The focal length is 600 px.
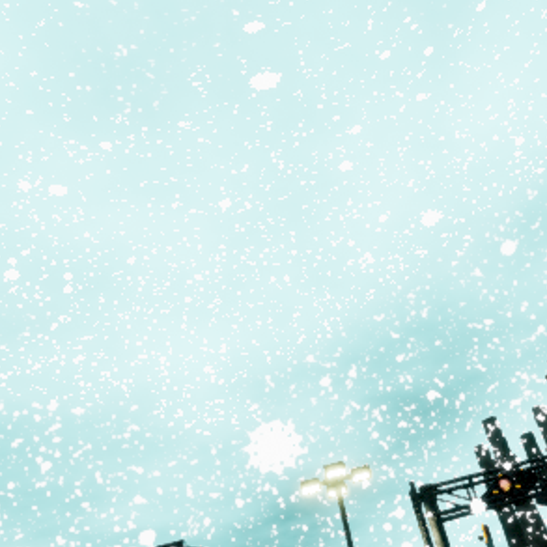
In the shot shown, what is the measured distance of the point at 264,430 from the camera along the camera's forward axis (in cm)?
112

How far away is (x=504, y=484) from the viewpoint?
1933cm

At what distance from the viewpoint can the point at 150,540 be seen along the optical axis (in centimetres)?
623

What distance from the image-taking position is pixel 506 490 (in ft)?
63.1

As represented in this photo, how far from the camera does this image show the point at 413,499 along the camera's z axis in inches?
813

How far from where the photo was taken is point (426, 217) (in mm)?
5281
